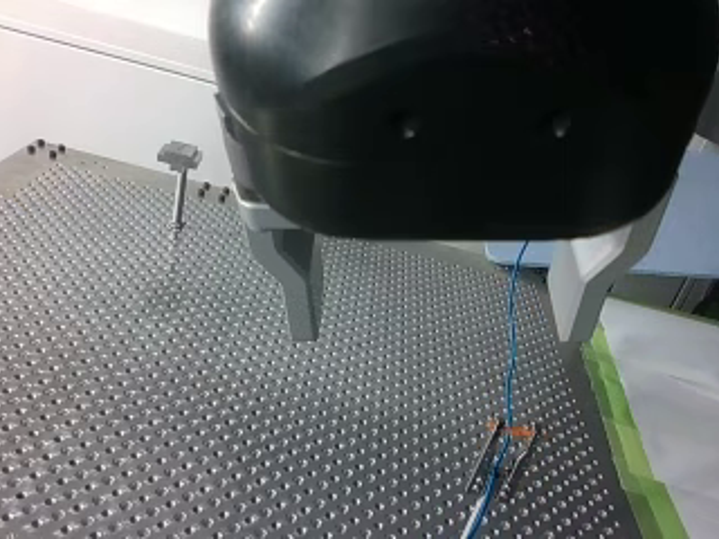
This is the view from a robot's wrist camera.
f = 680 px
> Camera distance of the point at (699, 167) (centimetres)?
Roughly 135.1 centimetres.
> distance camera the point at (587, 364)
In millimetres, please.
Roughly 847 millimetres.
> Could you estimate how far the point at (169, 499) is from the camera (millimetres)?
Roughly 518 millimetres.
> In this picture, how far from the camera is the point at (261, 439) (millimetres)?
Roughly 596 millimetres.
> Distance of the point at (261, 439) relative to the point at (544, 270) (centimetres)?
Roughly 62.7 centimetres.
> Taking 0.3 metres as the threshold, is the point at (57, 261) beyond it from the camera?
Yes.
